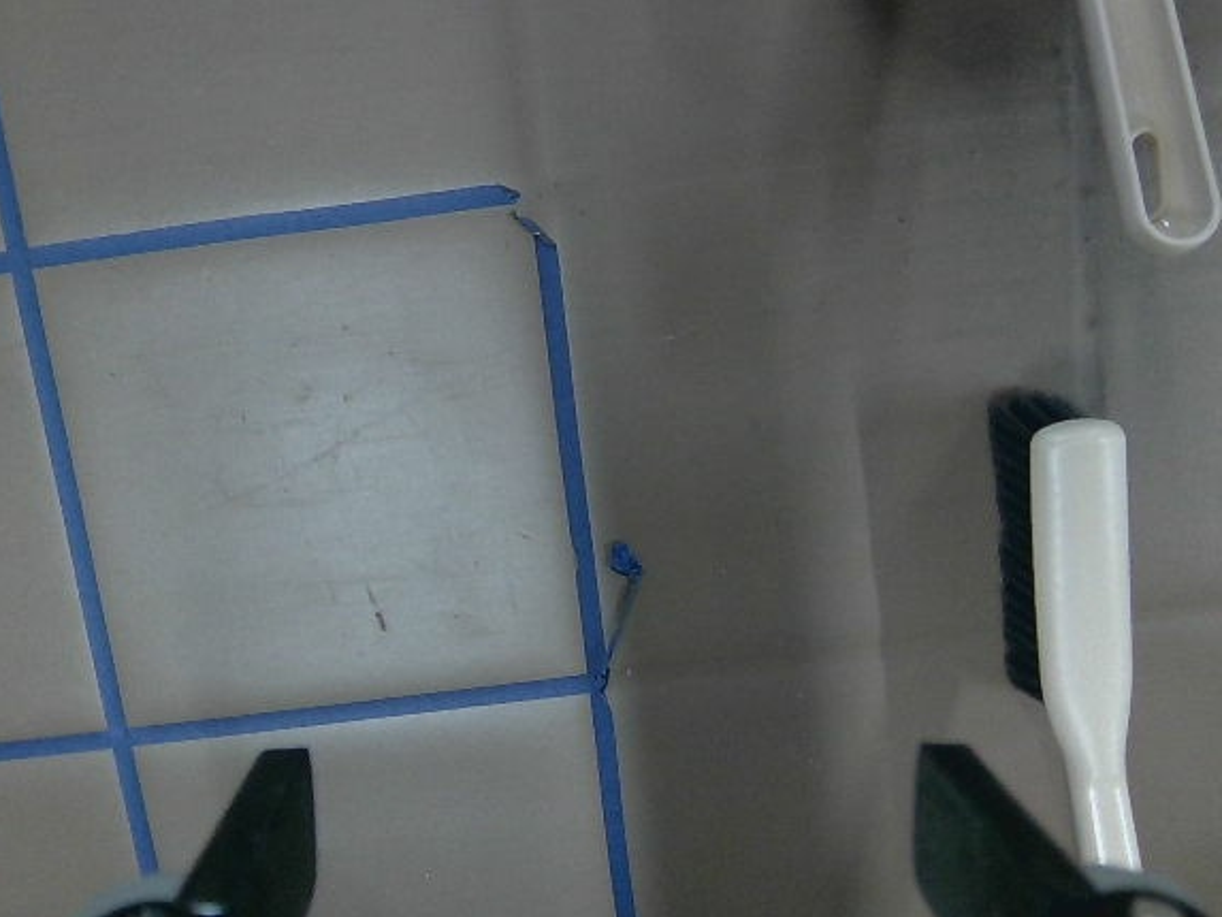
[INFO] the brush handle at [1082, 566] physical width (meters): 0.037
[INFO] est. length of the brush handle at [1082, 566] (meters): 0.201
